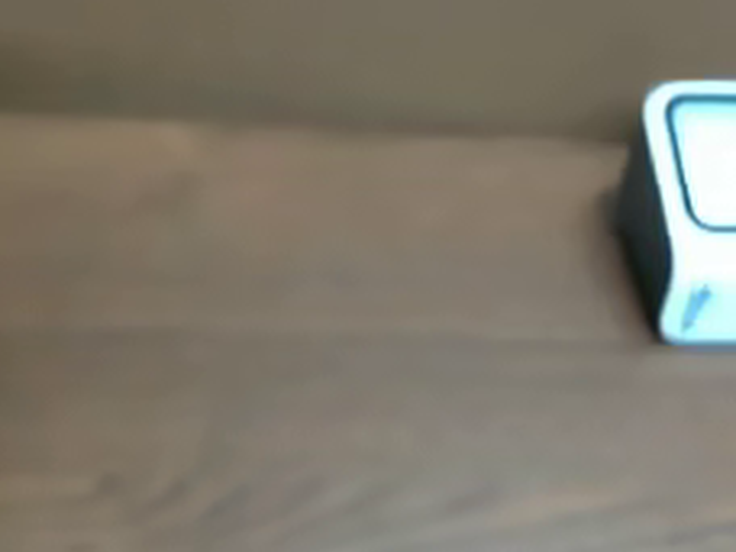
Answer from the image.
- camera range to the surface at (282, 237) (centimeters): 59.6
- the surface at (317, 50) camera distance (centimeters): 62.6
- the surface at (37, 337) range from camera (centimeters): 53.1
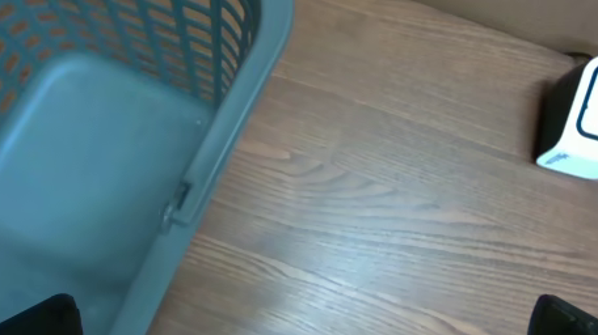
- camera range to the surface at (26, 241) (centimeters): 44.6
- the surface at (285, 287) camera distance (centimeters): 46.8
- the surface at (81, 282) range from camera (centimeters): 44.2
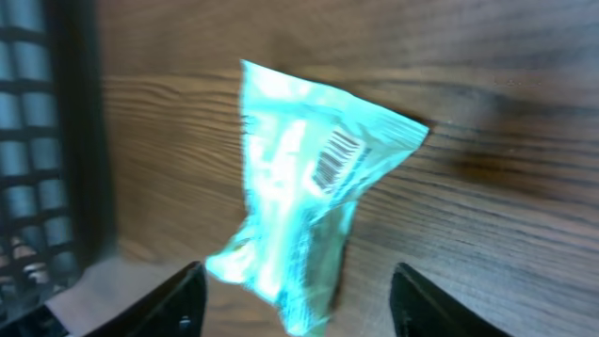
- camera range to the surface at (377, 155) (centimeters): 12.2
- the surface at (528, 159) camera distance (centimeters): 10.9
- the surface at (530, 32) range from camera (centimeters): 10.2
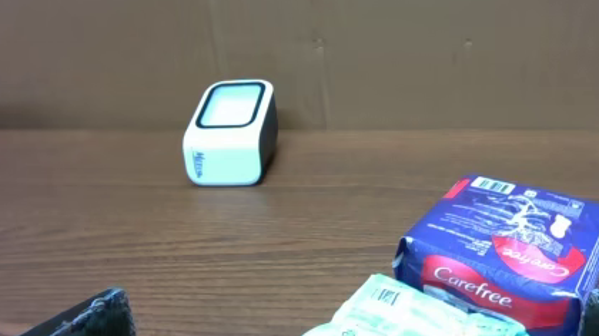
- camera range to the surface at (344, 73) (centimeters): 61.6
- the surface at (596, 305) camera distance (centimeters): 8.4
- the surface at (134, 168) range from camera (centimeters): 62.5
